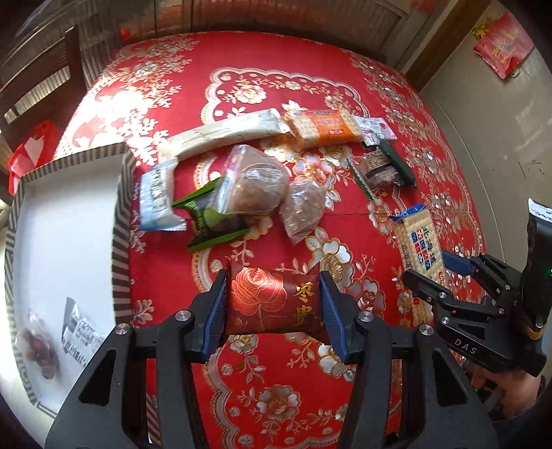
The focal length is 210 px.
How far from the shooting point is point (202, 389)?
0.15 metres

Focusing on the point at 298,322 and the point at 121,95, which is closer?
the point at 298,322

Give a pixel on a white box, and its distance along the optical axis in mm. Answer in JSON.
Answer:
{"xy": [121, 221], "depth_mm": 164}

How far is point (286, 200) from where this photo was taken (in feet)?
0.67

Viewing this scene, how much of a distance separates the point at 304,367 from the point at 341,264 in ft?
0.39

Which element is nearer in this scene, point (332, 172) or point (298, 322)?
point (298, 322)

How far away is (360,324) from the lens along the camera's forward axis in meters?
0.07

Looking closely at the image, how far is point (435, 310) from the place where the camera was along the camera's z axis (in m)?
0.12

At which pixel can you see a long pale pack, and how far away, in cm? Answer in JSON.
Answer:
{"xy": [224, 135], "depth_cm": 22.2}

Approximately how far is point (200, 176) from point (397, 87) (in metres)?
0.57

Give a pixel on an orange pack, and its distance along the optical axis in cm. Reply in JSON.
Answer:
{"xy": [324, 130], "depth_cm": 25.5}

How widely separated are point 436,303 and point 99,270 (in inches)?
12.42

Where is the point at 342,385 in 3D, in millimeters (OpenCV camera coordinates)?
(77, 177, 177)

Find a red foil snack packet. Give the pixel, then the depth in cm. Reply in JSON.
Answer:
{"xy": [273, 304], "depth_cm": 9.6}

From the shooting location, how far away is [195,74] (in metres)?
0.28

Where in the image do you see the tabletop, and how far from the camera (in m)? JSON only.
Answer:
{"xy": [431, 114], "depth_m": 0.424}

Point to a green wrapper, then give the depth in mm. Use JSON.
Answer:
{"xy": [210, 218], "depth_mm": 177}

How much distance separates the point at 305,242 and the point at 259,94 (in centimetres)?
23.4

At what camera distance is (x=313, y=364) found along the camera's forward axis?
0.18 metres

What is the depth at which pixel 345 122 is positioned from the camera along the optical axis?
27.2cm

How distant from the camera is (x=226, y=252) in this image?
20.4 cm

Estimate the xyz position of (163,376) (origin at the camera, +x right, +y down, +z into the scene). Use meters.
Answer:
(-0.032, 0.043, 0.043)

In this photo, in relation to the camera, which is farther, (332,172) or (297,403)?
(332,172)
